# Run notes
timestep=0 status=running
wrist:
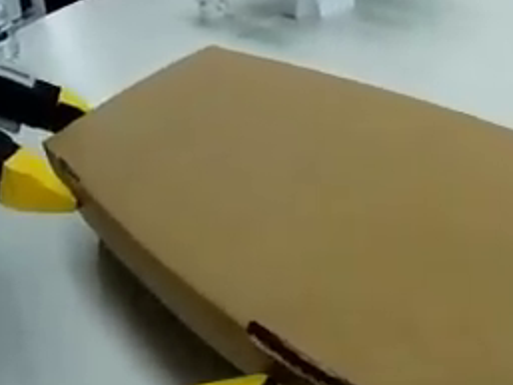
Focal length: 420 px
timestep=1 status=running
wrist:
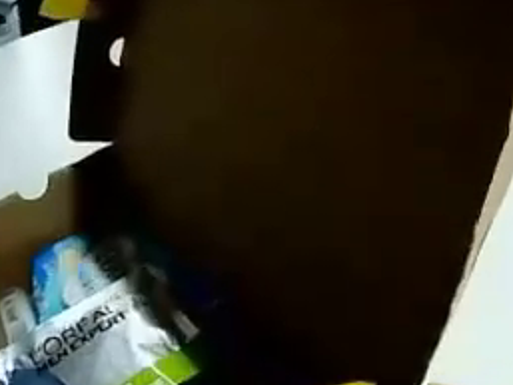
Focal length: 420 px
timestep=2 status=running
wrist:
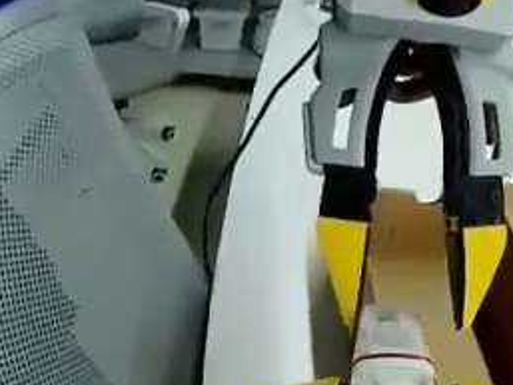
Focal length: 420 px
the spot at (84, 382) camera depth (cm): 23.3
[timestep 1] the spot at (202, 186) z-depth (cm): 23.5
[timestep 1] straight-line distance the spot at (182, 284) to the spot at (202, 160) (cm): 7.5
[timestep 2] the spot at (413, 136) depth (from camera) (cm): 65.5
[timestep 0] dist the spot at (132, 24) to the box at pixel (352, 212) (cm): 84.8
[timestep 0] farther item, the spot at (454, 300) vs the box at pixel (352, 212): box at pixel (352, 212)
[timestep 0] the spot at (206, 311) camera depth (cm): 14.1
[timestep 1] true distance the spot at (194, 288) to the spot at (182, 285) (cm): 0.8
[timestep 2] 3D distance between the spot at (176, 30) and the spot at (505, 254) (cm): 159.1
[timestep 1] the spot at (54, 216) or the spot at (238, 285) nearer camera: spot at (238, 285)
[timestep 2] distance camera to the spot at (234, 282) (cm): 40.7
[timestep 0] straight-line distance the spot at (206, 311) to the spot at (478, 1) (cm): 79.8
